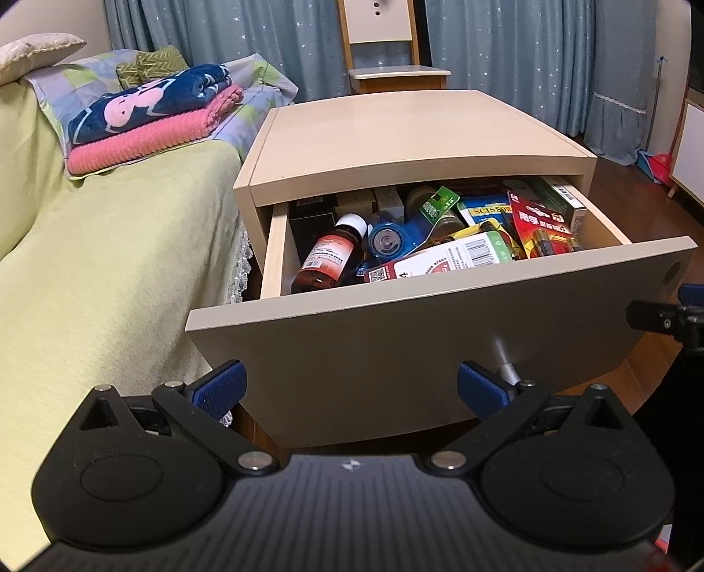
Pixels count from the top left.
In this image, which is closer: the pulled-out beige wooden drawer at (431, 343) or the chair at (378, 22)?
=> The pulled-out beige wooden drawer.
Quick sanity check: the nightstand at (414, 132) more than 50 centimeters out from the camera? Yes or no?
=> No.
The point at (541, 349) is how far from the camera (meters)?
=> 0.199 meters.
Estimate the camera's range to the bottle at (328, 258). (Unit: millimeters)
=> 261 millimeters.
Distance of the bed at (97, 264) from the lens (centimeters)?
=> 32.4 centimeters.
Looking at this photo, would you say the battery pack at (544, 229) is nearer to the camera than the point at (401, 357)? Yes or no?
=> No.
